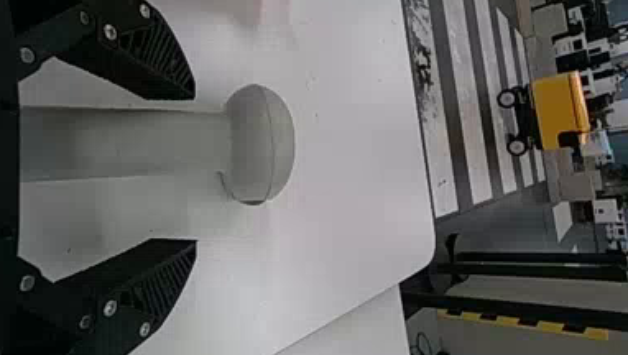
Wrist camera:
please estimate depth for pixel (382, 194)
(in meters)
About 0.394m from the camera.
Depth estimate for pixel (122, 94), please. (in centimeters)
Approximately 20.0cm.
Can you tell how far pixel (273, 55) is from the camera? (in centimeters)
Maybe 29.4cm.
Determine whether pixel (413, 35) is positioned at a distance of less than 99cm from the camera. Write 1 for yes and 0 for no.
0
